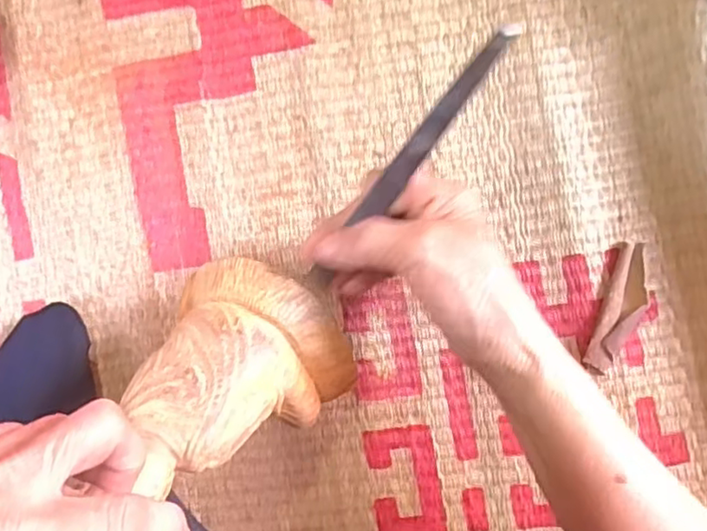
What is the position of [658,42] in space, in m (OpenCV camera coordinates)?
(0.179, -0.131, 0.370)

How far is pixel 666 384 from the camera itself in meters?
0.387

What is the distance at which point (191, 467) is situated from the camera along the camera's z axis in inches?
11.46

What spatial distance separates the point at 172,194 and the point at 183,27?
4.32 inches

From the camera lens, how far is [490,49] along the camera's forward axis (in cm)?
27.9

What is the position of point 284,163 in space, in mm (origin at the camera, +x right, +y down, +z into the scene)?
(-45, -67, 413)

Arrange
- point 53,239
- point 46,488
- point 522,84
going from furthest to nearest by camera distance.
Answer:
point 53,239
point 522,84
point 46,488

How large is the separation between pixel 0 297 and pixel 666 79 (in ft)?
1.488

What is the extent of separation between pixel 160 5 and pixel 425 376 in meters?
0.299

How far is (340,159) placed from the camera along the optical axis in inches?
16.06

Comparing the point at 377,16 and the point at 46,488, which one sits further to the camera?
the point at 377,16

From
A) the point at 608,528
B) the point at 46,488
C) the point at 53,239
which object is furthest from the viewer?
the point at 53,239

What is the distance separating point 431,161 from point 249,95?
0.418ft

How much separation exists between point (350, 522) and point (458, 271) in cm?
20.9

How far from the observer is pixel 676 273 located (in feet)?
1.258

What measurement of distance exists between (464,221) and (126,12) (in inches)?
11.01

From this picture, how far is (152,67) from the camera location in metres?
0.419

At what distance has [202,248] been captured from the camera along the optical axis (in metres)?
0.418

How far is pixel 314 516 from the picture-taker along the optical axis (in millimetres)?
413

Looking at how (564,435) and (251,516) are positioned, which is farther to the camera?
(251,516)

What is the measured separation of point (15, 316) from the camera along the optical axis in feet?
1.434

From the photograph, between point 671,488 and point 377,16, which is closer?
point 671,488

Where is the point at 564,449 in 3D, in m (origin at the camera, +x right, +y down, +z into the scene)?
(0.096, 0.083, 0.286)
